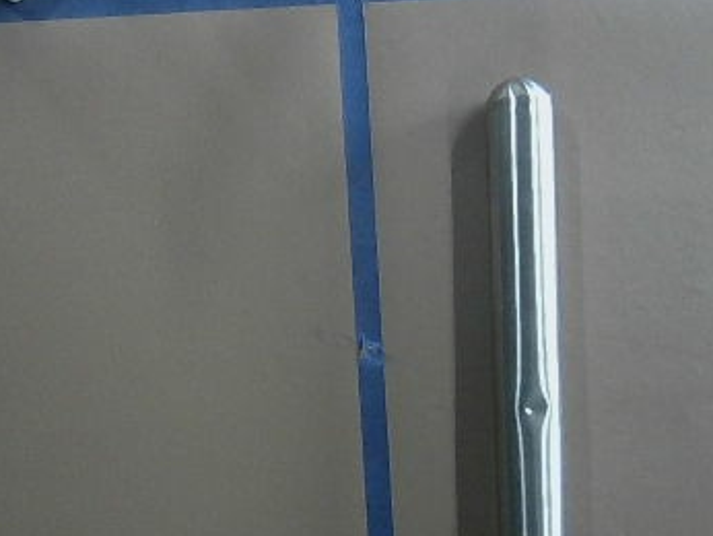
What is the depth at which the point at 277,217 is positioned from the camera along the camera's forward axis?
359mm

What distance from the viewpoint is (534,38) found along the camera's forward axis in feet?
1.18

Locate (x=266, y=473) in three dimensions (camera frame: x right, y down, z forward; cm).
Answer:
(-3.4, 7.8, 36.0)

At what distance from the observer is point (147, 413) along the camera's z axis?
35.8 centimetres

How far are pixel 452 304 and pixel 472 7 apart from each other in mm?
110

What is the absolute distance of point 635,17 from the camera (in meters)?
0.36

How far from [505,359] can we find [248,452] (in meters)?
0.10

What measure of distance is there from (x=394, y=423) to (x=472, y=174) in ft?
0.32

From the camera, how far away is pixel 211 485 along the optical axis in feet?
1.18

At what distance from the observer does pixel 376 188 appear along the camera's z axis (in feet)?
1.18

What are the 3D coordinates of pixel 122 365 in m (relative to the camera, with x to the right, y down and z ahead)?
(-0.088, 0.037, 0.358)

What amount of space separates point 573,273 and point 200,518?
0.17 m

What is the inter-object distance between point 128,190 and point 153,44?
5.5 centimetres

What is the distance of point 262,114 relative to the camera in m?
0.36

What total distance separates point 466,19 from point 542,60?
3.2 centimetres

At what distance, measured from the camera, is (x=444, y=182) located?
0.36m

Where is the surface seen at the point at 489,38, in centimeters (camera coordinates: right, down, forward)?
(4.9, -8.5, 36.0)

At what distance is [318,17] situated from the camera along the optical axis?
358mm
